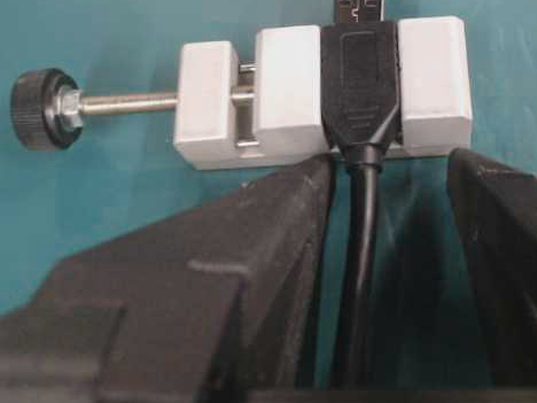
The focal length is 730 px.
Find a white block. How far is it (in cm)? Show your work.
Position in the image: (432, 44)
Edge pixels: (432, 17), (438, 152)
Apparent size = sqrt((438 - 432)^2 + (152 - 17)^2) = 135 px
Real size ≈ 2.8 cm
Distance from the camera = focal length * real size / apparent size = 730 * 2.8 / 135 = 15.1 cm
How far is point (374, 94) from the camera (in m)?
0.139
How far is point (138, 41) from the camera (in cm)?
18.0
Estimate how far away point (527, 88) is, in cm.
16.4
